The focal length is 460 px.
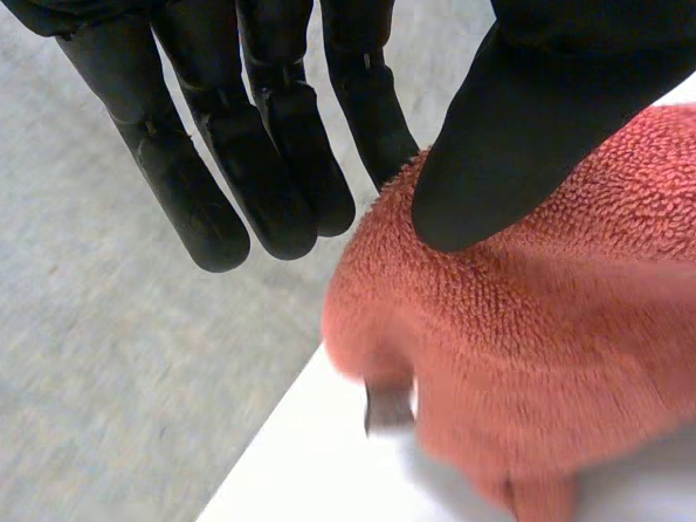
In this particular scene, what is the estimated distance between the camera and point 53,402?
19.81 inches

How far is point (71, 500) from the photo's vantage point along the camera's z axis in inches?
19.67

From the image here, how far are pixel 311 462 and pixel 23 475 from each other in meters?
0.315

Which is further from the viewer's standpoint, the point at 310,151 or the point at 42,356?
the point at 42,356

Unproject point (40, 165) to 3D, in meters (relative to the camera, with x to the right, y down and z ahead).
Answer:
(-0.359, -0.111, 0.526)

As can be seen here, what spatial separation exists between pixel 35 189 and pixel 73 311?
0.149 metres

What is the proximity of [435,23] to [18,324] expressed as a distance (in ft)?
2.551

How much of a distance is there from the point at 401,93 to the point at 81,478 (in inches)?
27.47

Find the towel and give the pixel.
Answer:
(550, 329)

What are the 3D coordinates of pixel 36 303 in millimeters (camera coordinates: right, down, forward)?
(-351, 48, 508)

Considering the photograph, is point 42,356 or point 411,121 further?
point 411,121

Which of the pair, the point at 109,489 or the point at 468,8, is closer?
the point at 109,489

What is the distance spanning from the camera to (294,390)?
23.83 inches

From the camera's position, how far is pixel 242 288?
60.9 cm

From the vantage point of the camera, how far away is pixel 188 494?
55.1 centimetres

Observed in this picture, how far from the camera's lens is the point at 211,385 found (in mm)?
577

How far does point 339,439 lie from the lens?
1.485 ft

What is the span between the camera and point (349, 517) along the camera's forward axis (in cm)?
37.4
